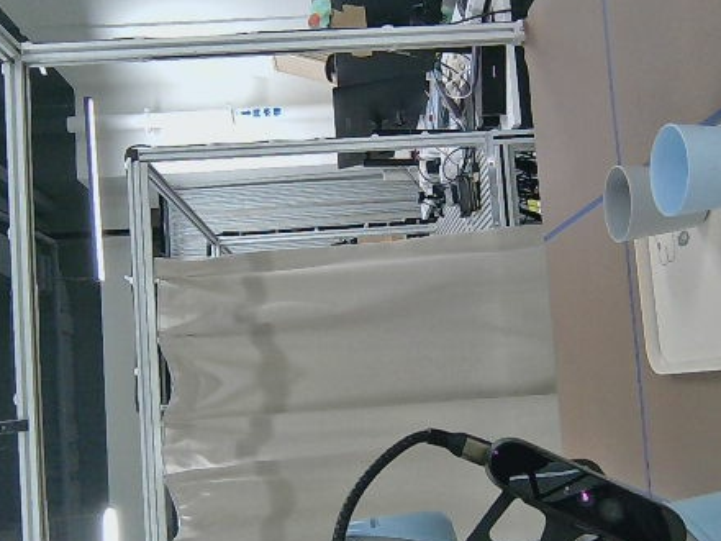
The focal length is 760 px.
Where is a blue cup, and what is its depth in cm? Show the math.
Pixel: (708, 168)
Edge pixels: (711, 127), (711, 209)
Apparent size = 209 − 127 = 82 px
Actual size ≈ 6.5 cm
Distance from the camera = focal length × actual size ÷ apparent size = 760 × 6.5 ÷ 82 = 60.2 cm
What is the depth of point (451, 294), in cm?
194.4
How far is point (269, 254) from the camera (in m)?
1.94
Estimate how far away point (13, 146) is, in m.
1.31
